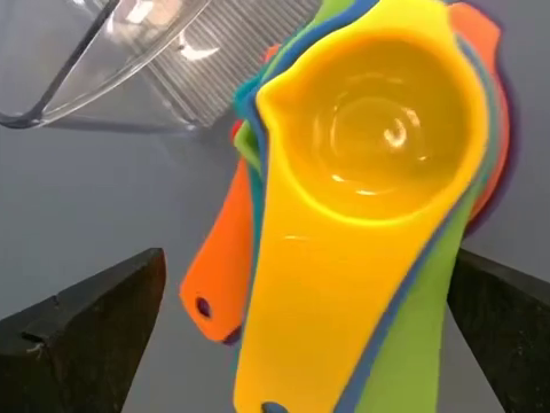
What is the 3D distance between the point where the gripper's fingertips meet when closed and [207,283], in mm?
54

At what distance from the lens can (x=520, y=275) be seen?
0.280 ft

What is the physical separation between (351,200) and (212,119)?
13.7 cm

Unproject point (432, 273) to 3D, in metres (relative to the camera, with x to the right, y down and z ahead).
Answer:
(0.038, 0.016, 0.091)

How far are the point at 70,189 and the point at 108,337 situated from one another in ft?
0.682

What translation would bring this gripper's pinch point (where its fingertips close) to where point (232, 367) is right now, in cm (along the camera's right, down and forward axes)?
(-3.5, 7.1, 10.0)

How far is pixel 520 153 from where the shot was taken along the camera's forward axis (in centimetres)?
15.5

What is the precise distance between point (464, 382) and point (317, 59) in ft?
0.502

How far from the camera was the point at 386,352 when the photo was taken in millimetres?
93

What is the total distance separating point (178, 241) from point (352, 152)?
0.498 ft

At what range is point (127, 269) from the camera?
0.296ft

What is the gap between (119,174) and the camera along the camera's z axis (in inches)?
9.33

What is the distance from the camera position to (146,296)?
3.71 inches

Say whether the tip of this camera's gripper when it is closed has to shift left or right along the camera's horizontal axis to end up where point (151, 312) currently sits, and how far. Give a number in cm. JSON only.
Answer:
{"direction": "left", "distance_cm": 4.3}

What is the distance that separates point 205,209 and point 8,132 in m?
0.181

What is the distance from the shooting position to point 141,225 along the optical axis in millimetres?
231

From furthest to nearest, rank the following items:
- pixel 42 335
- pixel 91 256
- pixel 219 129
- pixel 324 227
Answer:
pixel 91 256, pixel 219 129, pixel 324 227, pixel 42 335

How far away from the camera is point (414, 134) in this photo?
0.292 ft

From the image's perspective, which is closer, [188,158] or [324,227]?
[324,227]

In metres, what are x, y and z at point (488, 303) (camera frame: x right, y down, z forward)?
(0.050, 0.022, 0.086)

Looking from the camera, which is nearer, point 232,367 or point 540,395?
point 540,395

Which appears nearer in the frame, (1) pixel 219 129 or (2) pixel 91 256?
(1) pixel 219 129

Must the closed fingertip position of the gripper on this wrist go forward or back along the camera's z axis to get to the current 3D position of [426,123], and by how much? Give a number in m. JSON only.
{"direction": "back", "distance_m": 0.022}

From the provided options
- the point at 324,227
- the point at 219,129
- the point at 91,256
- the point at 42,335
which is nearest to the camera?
the point at 42,335

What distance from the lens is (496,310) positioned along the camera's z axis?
0.084 meters

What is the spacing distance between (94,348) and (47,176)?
0.231 m

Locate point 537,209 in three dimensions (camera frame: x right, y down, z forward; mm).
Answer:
(109, 1, 153)
